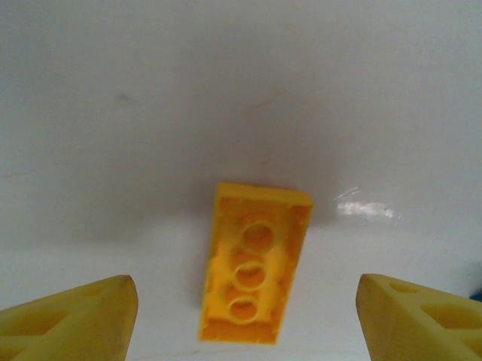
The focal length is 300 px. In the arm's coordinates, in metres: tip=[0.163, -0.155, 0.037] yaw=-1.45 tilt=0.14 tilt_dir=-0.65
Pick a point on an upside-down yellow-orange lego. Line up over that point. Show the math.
Upside-down yellow-orange lego: pixel (256, 275)
Where the gripper would land: (243, 270)
Offset right in the image: about 0.005 m
Offset up in the image: about -0.005 m
Image right, in the arm's axes = (cos(yaw), sin(yaw)) = (cos(-1.45), sin(-1.45)) = (0.121, -0.993)
Image up, in the arm's axes = (-sin(yaw), cos(yaw)) = (0.993, 0.121)
Move = offset right * image right + offset up * image up = 0.005 * (0.121, -0.993) + (-0.005) * (0.993, 0.121) = (-0.004, -0.006) m
Target = tip + move = (0.163, -0.155) + (-0.004, -0.006) = (0.159, -0.161) m
Length of the move = sqrt((-0.004)^2 + (-0.006)^2) = 0.007 m
Lined up before moving (within 0.02 m)? 0.007 < 0.02, so yes
